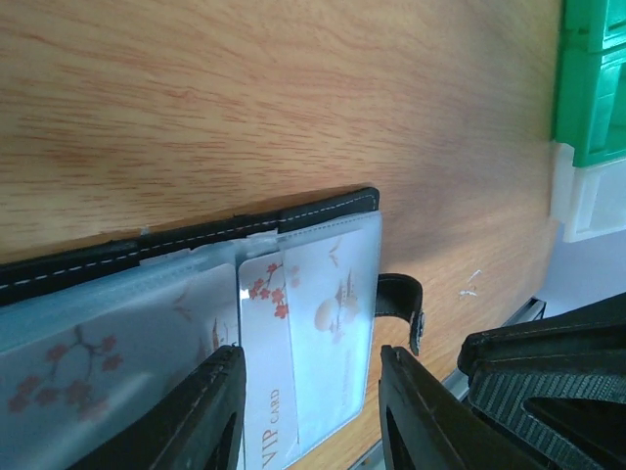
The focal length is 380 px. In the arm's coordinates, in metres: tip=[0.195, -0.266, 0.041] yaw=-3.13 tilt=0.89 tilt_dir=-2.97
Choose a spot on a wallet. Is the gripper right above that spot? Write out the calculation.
Wallet: at (110, 323)
Where the gripper would land: (251, 334)
Gap right in the image ≈ -0.037 m
Gap up in the image ≈ 0.022 m
Image right, in the arm's axes = (cos(yaw), sin(yaw)) = (cos(-3.13), sin(-3.13)) = (-1.000, -0.012)
Image up, in the arm's axes = (-sin(yaw), cos(yaw)) = (0.012, -1.000)
Move = gap right · image right + gap up · image up = -0.037 · (-1.000, -0.012) + 0.022 · (0.012, -1.000) = (0.037, -0.022) m
Target = tip + move = (0.195, -0.266) + (0.037, -0.022) = (0.232, -0.288) m
Distance to move = √(0.037² + (-0.022)²) = 0.043 m
Lined up (within 0.02 m)? 0.043 ≥ 0.02, so no
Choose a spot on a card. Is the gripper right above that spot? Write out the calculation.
Card: at (270, 420)
Where the gripper would land: (251, 334)
Gap right in the image ≈ 0.008 m
Gap up in the image ≈ -0.037 m
Image right, in the arm's axes = (cos(yaw), sin(yaw)) = (cos(-3.13), sin(-3.13)) = (-1.000, -0.012)
Image up, in the arm's axes = (-sin(yaw), cos(yaw)) = (0.012, -1.000)
Move = gap right · image right + gap up · image up = 0.008 · (-1.000, -0.012) + (-0.037) · (0.012, -1.000) = (-0.008, 0.037) m
Target = tip + move = (0.195, -0.266) + (-0.008, 0.037) = (0.187, -0.229) m
Distance to move = √((-0.008)² + 0.037²) = 0.038 m
Lined up (within 0.02 m)? 0.038 ≥ 0.02, so no
